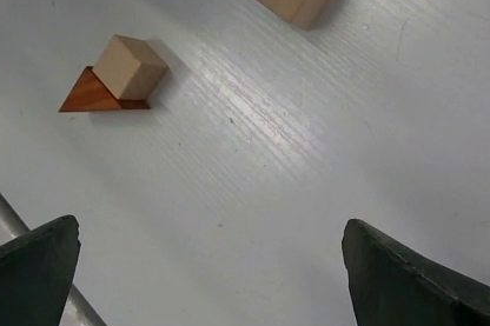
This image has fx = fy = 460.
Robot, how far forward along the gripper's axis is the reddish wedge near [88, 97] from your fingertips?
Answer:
15.0 cm
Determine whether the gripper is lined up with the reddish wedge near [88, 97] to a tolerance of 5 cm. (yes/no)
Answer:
no
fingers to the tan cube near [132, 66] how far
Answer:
16.5 cm
